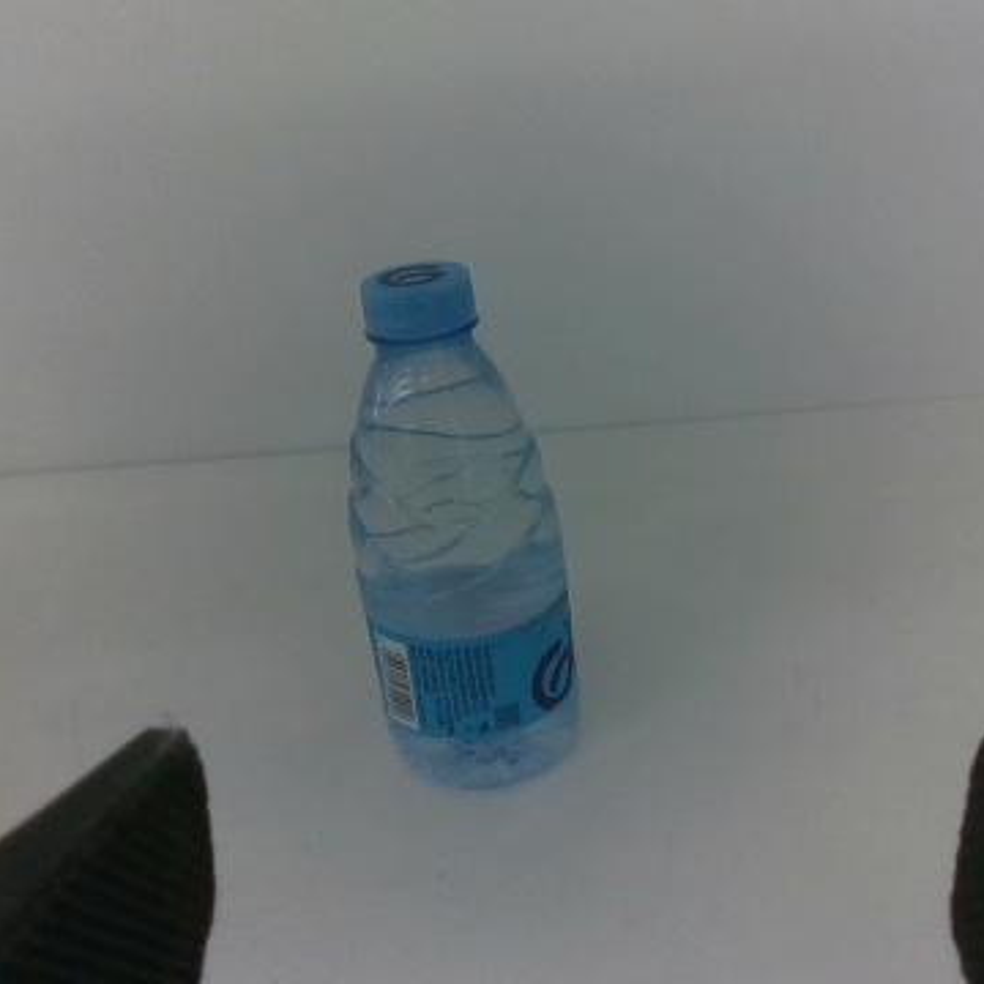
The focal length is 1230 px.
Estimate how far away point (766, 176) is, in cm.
58.7
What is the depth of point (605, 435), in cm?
64.2
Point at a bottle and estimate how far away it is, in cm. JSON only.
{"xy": [460, 575], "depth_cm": 35.7}
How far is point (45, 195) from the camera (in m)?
0.608
